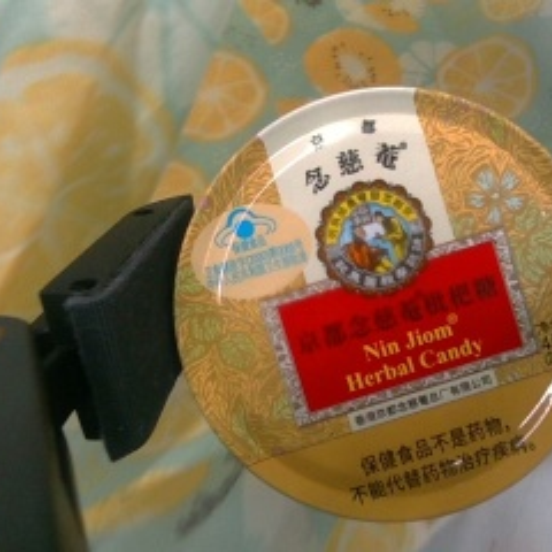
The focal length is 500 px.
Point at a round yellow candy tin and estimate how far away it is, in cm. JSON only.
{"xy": [392, 290], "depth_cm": 7.1}
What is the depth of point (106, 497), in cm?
16.8
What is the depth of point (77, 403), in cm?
6.9
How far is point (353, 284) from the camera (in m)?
0.071
